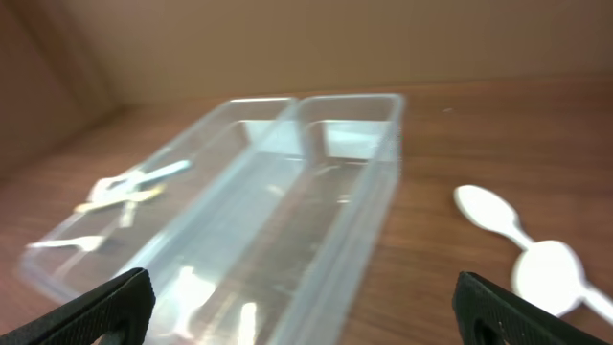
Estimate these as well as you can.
* **lateral gap to the white spoon at pixel <552, 286>:** 19 cm to the right
* **up-down alignment to the white spoon at pixel <552, 286>, tool frame:** 10 cm down
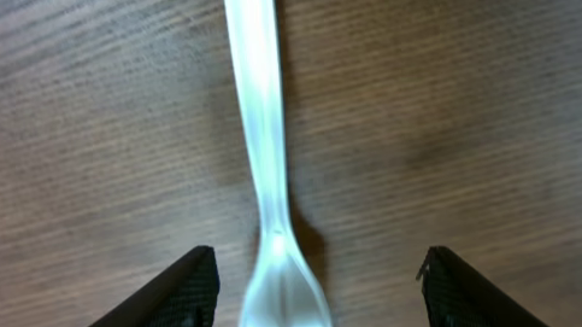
* **lateral gap to the white spoon at pixel <284, 311>:** 1 cm to the left
